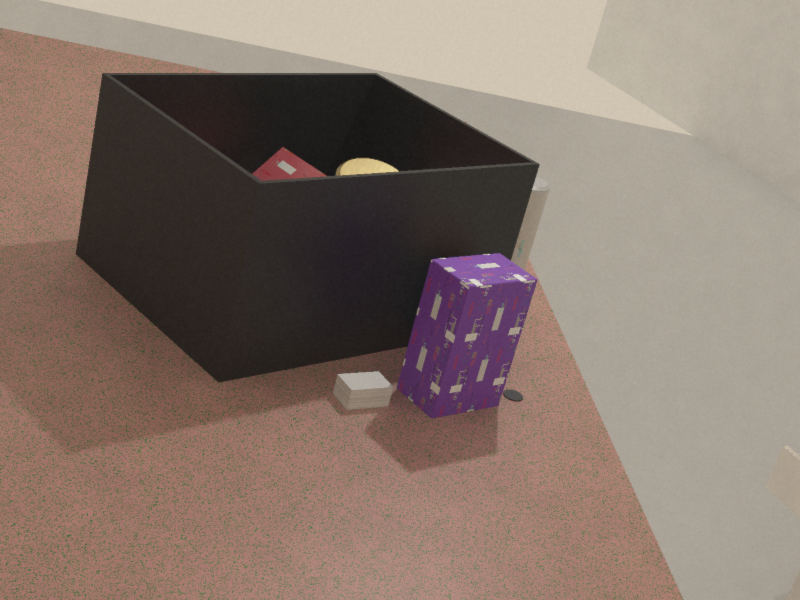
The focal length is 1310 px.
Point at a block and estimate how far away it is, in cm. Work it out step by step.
Pixel: (362, 390)
Opposite edges: (333, 392), (392, 388)
Size in the image = √((392 - 333)² + (392 - 388)²) = 59 px
Actual size ≈ 6.1 cm
Distance = focal length × actual size / size in the image = 1310 × 6.1 / 59 = 135.4 cm
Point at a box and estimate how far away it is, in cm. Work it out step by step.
Pixel: (465, 333)
Opposite edges: (439, 416), (489, 254)
Size in the image = √((489 - 439)² + (416 - 254)²) = 170 px
Actual size ≈ 17.9 cm
Distance = focal length × actual size / size in the image = 1310 × 17.9 / 170 = 137.9 cm
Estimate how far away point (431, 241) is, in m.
1.450
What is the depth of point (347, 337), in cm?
143.3
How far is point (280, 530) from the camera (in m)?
1.133
